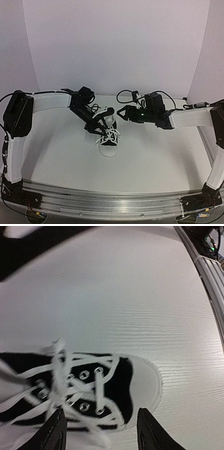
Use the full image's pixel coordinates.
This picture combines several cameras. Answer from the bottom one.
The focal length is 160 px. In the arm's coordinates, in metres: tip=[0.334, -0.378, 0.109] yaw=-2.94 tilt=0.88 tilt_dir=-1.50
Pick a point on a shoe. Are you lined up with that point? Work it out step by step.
Shoe: at (112, 384)
Spot straight below the gripper: (93, 412)
Gap right in the picture ≈ 0.019 m
Gap up in the picture ≈ 0.029 m
Picture right, in the arm's axes = (cos(yaw), sin(yaw)) = (cos(-2.94), sin(-2.94)) = (-0.980, -0.200)
Picture up, in the arm's axes = (-sin(yaw), cos(yaw)) = (0.200, -0.980)
Move = gap right * picture right + gap up * picture up = 0.019 * (-0.980, -0.200) + 0.029 * (0.200, -0.980) = (-0.013, -0.032) m
New position = tip + move = (0.334, -0.378) + (-0.013, -0.032) = (0.321, -0.410) m
Length of the move = sqrt((-0.013)^2 + (-0.032)^2) = 0.035 m
Lined up (within 0.02 m)? 0.035 >= 0.02, so no
